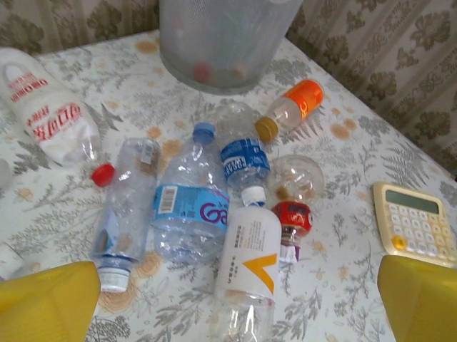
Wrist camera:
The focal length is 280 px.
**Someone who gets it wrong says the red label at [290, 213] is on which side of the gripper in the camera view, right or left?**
left

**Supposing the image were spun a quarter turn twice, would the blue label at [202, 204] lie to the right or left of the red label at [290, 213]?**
right

